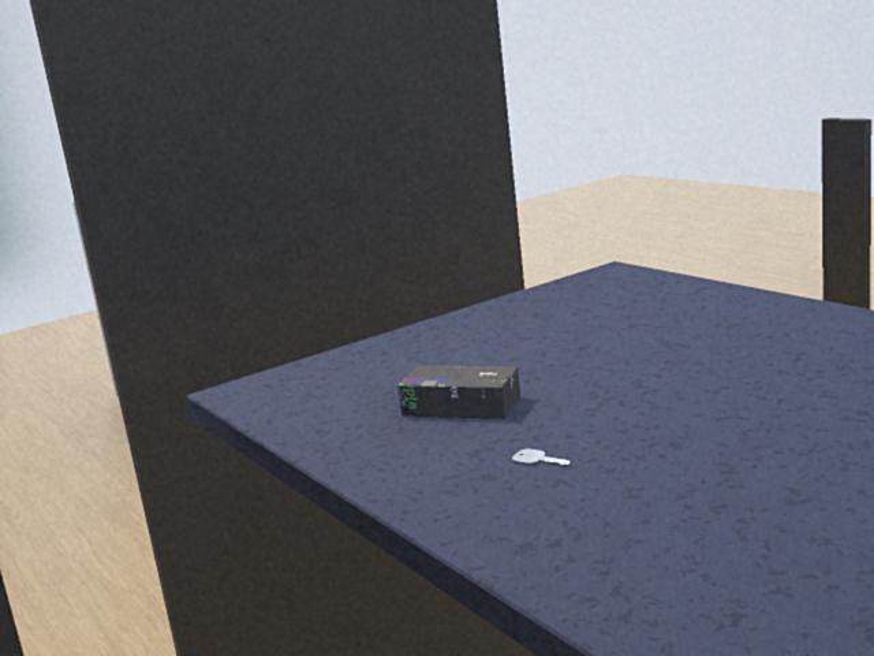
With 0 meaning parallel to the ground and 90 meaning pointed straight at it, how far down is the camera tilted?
17 degrees
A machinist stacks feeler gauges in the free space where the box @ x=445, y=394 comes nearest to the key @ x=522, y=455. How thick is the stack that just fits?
81 mm
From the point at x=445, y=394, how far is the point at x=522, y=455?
131 mm
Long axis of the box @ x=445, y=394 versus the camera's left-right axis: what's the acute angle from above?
20 degrees
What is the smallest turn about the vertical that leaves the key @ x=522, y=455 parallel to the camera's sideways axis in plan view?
35 degrees
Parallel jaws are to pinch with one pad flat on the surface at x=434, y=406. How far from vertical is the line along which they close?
90 degrees
